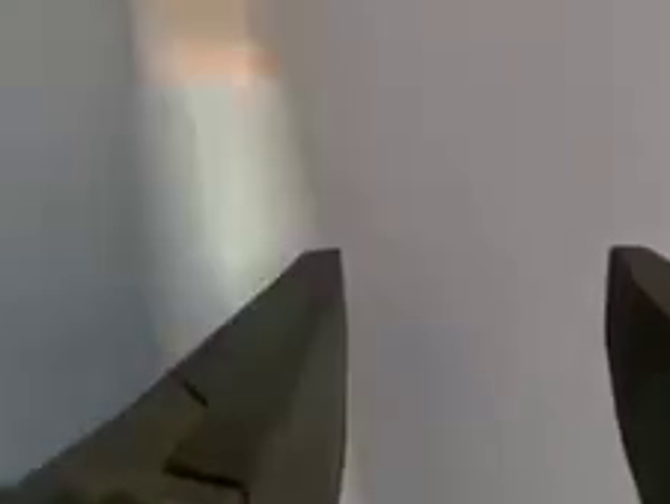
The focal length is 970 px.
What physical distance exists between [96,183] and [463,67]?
0.057m

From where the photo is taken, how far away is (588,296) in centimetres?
15.6

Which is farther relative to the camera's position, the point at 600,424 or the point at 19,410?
the point at 600,424

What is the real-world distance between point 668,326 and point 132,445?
47 millimetres

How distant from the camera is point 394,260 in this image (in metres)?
0.137

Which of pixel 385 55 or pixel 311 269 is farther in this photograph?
pixel 385 55

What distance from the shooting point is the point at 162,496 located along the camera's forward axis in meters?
0.061

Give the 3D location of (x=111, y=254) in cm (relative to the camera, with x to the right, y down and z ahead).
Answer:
(-2.7, 0.0, 11.8)

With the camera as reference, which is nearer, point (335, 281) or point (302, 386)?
point (302, 386)

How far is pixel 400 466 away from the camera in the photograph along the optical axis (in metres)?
0.139

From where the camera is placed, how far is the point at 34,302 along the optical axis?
0.114 metres

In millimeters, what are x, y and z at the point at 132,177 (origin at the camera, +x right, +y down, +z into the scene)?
(-24, -9, 119)

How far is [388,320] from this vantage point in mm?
137

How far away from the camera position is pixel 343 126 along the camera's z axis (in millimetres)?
133

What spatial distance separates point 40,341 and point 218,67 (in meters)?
0.040

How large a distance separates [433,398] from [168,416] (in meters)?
0.076

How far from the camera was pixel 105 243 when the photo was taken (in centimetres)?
11.7

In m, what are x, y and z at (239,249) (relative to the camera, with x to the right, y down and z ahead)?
(-0.012, -0.001, 0.126)

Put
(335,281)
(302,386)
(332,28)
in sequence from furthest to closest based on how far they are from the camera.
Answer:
(332,28), (335,281), (302,386)

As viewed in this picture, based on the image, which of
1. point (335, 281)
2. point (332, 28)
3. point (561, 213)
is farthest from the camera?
point (561, 213)

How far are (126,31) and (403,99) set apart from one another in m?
0.041

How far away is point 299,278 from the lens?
96 millimetres
